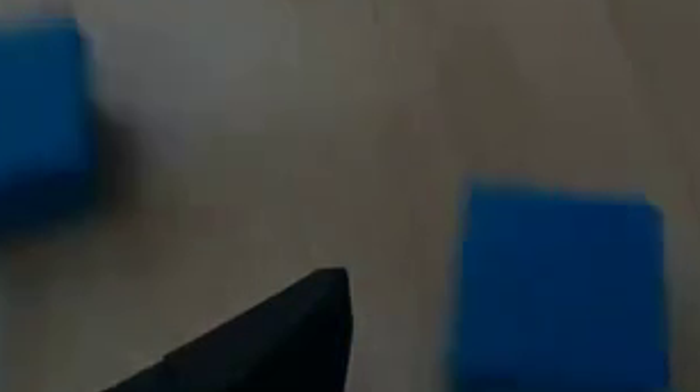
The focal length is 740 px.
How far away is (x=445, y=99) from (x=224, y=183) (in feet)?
0.157

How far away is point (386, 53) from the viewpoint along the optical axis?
6.39 inches

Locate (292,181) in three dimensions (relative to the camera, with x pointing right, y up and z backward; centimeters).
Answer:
(-1.0, 0.3, -15.0)

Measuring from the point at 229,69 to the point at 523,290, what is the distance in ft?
0.282

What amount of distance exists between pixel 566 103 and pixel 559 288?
2.37 inches

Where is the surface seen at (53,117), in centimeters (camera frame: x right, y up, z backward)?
(-4.7, 1.3, -13.2)

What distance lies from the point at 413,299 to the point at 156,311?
0.150 feet

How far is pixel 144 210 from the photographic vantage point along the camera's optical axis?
150 mm

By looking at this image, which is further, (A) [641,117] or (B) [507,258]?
(A) [641,117]

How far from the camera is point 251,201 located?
14.9 cm

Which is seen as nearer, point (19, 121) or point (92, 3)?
point (19, 121)

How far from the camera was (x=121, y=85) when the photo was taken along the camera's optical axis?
0.163m

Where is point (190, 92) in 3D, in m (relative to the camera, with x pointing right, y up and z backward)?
(-0.032, 0.022, -0.161)

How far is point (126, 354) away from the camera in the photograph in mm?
137

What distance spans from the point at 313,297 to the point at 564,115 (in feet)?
0.259

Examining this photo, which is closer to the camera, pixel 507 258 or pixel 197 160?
pixel 507 258

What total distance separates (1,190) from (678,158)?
0.124 m

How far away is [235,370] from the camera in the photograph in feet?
0.256

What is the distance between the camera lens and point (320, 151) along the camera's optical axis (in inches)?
6.00

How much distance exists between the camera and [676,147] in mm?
146

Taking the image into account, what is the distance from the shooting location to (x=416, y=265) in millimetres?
140
